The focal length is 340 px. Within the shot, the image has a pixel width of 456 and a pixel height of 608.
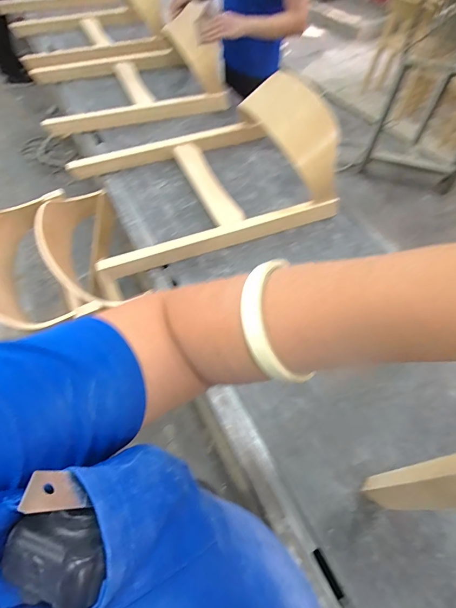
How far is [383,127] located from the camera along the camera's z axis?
207.8 cm

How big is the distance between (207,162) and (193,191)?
159mm

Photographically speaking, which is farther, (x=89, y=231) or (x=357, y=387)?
(x=89, y=231)

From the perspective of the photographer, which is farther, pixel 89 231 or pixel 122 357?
pixel 89 231

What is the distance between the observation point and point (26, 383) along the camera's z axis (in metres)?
0.19

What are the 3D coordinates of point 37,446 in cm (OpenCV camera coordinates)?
(-9.8, 7.3, 17.5)

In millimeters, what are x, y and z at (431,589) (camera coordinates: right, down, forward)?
(340, 477, 569)

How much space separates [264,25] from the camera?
1222 millimetres

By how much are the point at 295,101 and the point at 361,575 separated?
116.9cm

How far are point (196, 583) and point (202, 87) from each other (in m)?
1.81

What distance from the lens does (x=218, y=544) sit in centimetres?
22.2

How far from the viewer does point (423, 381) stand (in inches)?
30.30

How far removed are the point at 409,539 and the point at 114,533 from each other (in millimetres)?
671

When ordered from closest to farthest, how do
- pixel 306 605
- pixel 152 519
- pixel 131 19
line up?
pixel 152 519
pixel 306 605
pixel 131 19

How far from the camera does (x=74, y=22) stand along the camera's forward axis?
1886 mm

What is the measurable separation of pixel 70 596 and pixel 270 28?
1.60 m

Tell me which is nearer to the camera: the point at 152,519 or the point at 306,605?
the point at 152,519

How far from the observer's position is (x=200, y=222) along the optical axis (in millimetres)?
1053

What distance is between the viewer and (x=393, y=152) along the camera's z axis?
6.992ft

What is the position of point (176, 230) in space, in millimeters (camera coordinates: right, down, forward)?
(-156, -224, 1045)

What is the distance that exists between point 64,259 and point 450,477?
1.25m

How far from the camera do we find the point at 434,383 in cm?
76.8

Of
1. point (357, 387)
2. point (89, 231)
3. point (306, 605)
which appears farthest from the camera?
point (89, 231)
